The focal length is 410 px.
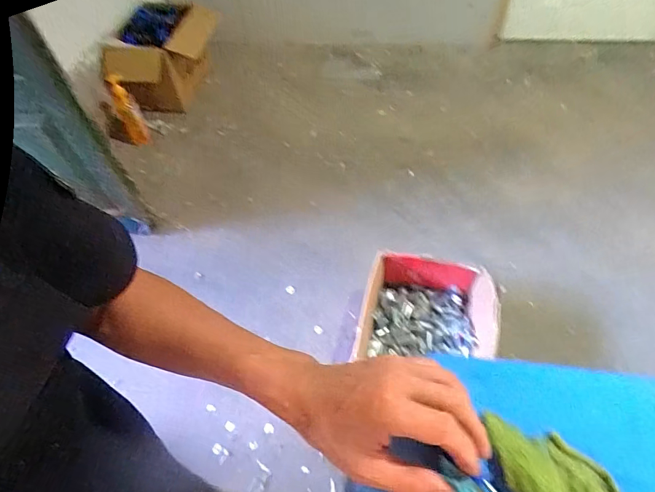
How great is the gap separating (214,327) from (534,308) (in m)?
0.984

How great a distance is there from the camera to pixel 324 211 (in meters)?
1.463

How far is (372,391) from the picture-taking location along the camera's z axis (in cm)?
28.9

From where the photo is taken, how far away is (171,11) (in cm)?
183.0

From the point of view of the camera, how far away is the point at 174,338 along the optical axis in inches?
14.32

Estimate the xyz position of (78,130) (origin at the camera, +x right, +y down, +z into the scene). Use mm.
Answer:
(-622, -290, 1015)

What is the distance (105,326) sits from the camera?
379mm

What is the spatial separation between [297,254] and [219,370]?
2.941 feet

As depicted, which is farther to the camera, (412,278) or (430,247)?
(430,247)

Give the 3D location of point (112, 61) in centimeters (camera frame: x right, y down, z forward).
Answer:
(-89.8, -76.9, 169.6)

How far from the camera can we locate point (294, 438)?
3.118 ft

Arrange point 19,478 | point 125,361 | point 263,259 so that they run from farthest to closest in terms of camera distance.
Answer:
point 263,259 > point 125,361 > point 19,478

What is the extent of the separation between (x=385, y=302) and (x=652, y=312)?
27.23 inches

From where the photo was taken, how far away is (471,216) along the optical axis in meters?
1.307

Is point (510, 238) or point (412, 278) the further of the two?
point (510, 238)

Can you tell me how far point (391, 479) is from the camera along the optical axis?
28.4 cm

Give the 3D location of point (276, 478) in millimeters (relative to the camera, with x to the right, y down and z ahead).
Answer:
(-115, 520, 908)

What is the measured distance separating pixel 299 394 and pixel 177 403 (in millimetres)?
809

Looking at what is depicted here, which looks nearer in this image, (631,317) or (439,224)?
(631,317)

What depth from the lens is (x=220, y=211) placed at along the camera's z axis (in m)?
1.400

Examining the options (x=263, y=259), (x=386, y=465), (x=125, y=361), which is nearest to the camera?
(x=386, y=465)

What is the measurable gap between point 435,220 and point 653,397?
0.981 metres

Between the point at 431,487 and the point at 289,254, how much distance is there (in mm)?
995
